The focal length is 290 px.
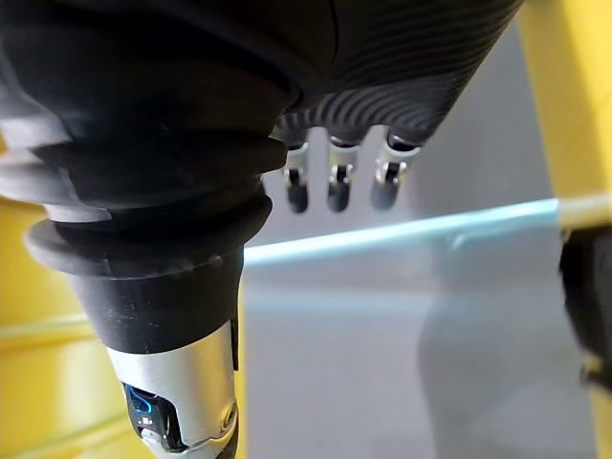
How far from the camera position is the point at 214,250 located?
2.46 inches

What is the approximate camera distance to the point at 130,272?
0.187 feet

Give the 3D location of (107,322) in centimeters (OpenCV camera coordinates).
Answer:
(-4.4, 1.9, 6.7)

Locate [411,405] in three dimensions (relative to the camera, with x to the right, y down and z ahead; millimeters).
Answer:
(221, 320, 570)

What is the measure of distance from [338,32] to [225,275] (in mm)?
58

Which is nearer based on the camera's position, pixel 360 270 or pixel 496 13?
pixel 496 13

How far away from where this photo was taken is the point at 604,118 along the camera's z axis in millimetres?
200

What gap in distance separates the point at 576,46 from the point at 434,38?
264mm

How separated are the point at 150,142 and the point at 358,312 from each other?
2.114ft

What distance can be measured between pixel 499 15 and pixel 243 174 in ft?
0.223

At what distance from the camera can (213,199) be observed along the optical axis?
2.37 inches

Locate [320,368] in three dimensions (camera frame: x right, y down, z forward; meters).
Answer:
(0.050, 0.287, 0.660)

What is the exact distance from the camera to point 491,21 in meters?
0.064

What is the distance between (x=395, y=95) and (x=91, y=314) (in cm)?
9.7

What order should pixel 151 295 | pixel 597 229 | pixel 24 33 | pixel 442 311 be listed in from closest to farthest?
pixel 24 33
pixel 151 295
pixel 597 229
pixel 442 311

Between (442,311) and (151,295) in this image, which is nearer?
(151,295)

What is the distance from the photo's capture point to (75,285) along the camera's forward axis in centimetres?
6.2

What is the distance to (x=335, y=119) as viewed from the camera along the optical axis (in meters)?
0.097

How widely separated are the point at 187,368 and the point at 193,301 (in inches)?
0.98

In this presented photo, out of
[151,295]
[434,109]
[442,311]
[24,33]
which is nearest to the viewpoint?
[24,33]

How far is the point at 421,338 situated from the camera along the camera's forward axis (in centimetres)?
58.1

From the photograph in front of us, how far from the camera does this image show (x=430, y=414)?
549 millimetres

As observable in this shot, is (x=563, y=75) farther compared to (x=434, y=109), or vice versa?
(x=563, y=75)
